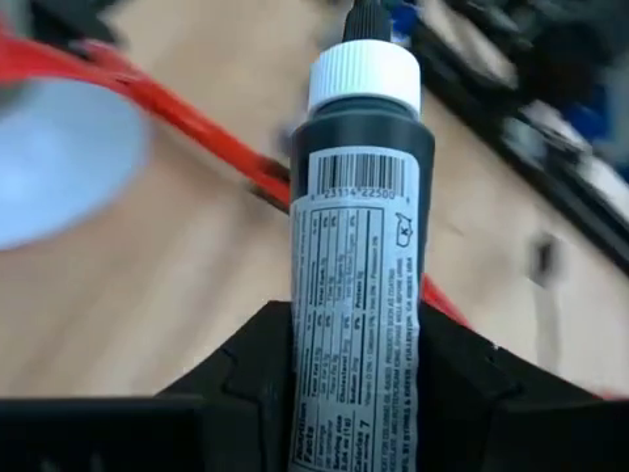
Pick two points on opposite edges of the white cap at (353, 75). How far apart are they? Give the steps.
True size ≈ 2.4 cm
Endpoints: (311, 74), (419, 79)
Apparent size = √((419 − 311)² + (79 − 74)²) = 108 px
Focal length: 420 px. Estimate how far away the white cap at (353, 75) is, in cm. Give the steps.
Depth = focal length × true size ÷ apparent size = 420 × 2.4 ÷ 108 = 9.3 cm
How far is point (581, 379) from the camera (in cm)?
45.1
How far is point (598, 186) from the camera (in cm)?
56.6
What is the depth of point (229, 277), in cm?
29.8
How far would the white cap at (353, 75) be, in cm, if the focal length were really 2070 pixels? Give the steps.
Depth = focal length × true size ÷ apparent size = 2070 × 2.4 ÷ 108 = 46.0 cm
